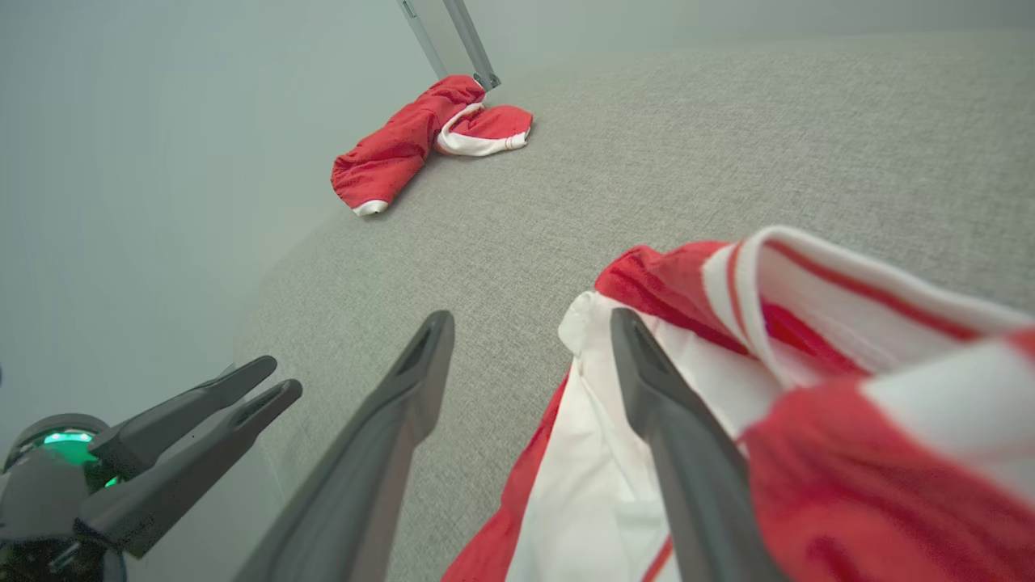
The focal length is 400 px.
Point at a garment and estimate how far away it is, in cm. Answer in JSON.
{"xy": [447, 120], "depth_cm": 36.4}
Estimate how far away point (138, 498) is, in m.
0.140
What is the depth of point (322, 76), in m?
0.776
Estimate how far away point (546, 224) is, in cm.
23.5
